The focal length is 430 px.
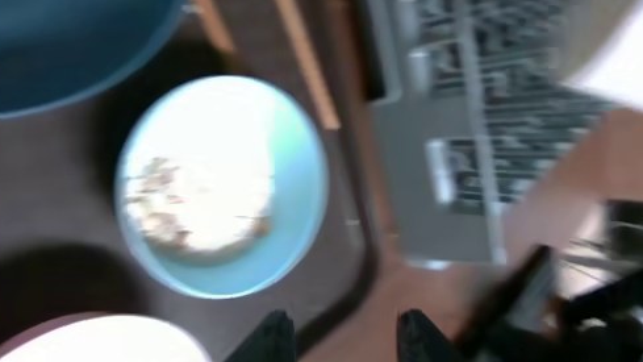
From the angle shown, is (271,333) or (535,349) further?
(535,349)

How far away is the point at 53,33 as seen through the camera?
0.211m

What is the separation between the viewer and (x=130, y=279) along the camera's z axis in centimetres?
24.6

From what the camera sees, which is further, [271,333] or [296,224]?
[296,224]

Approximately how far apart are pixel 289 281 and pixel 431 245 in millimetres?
133

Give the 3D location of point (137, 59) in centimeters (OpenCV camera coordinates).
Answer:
(-8.4, -5.5, 19.7)

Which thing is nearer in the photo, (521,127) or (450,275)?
(450,275)

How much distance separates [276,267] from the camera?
256 mm

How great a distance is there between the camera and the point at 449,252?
36.2 cm

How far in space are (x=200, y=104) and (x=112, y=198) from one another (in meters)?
0.070

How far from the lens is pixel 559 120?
53.4 centimetres

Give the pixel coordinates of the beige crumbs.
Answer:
[187, 207]

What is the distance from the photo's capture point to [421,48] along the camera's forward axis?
0.312 meters

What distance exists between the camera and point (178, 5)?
208 mm

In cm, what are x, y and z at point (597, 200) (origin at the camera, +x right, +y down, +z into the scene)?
(53.3, 3.8, 79.5)

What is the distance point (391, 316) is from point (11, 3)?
14.06 inches

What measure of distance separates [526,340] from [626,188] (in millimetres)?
554

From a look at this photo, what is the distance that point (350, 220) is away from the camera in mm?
355
